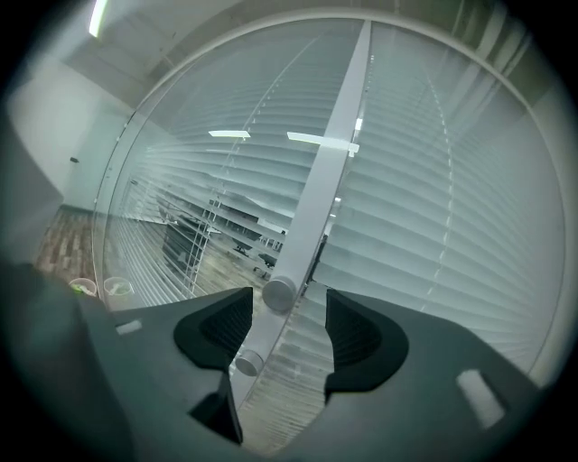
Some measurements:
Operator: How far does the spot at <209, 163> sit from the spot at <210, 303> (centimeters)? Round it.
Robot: 25 centimeters
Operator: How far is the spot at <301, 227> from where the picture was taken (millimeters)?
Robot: 129 millimeters
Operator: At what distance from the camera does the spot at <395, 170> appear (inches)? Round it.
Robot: 5 inches
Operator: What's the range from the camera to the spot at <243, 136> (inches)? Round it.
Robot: 8 inches
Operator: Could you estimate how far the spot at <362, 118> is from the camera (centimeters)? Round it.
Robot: 13 centimeters
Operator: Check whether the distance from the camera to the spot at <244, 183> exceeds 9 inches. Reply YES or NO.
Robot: NO
